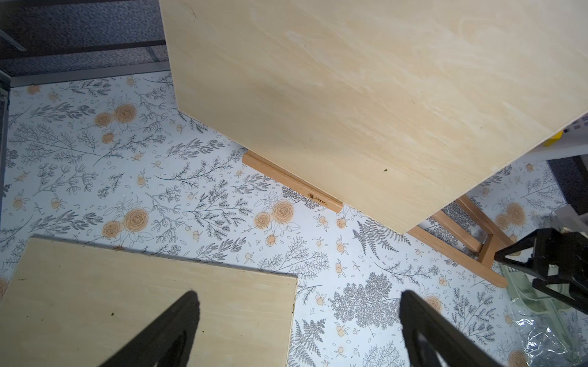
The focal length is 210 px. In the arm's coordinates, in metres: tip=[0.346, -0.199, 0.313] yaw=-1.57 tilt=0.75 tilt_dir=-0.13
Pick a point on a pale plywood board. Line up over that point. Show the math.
Pale plywood board: at (366, 95)
Where the gripper would land: (278, 257)
Gap right in the picture ~ 0.089 m
Gap up in the picture ~ 0.175 m
Picture right, in the arm's axes = (cos(yaw), sin(yaw)) = (cos(-1.57), sin(-1.57)) = (0.001, -1.000)
Picture up, in the arm's axes = (-sin(yaw), cos(yaw)) = (1.000, 0.001)
Move = gap right * picture right + gap up * picture up = 0.089 * (0.001, -1.000) + 0.175 * (1.000, 0.001) = (0.175, -0.089) m
New position = tip + move = (0.346, -0.199) + (0.175, -0.089) = (0.521, -0.288) m
Length of the move = sqrt(0.175**2 + (-0.089)**2) = 0.196 m
Already lined up (within 0.02 m)? 0.196 >= 0.02, so no
